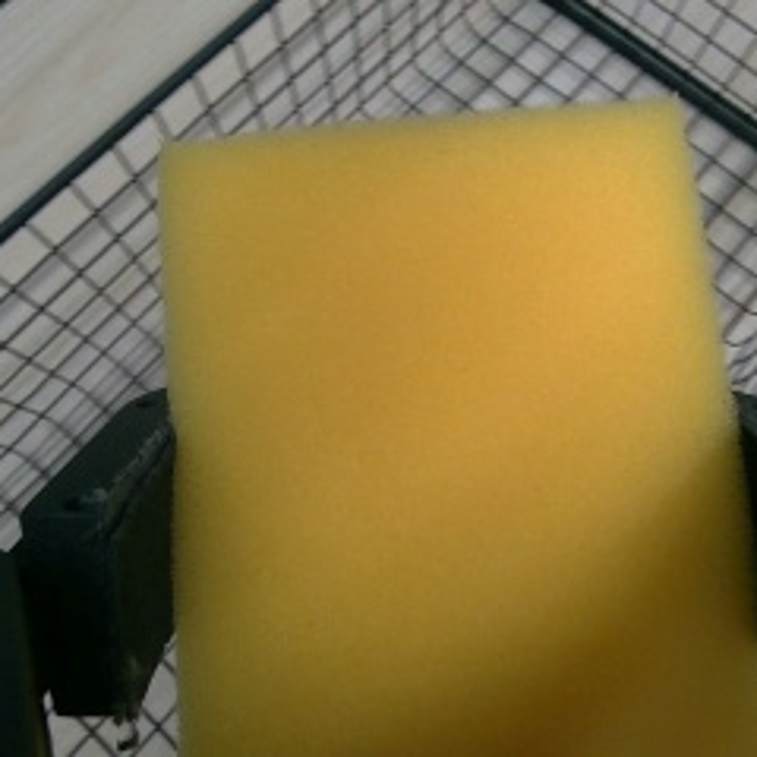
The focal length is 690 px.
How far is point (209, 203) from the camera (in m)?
0.09
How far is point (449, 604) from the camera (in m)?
0.08
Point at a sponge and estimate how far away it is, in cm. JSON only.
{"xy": [458, 458], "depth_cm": 8.1}
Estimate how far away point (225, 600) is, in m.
0.08
